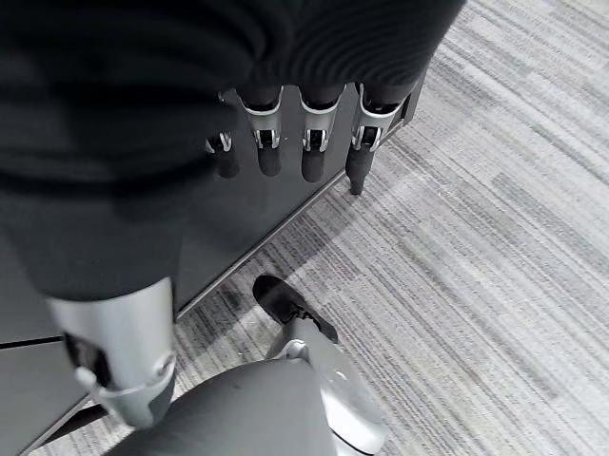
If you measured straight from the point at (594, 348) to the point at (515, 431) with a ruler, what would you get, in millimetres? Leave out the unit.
189
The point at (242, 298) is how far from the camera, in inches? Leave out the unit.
24.3
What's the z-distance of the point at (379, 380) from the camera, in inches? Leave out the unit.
21.1
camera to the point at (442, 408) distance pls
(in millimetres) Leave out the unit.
511
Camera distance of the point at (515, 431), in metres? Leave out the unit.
0.486
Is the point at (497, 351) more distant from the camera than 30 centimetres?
Yes.
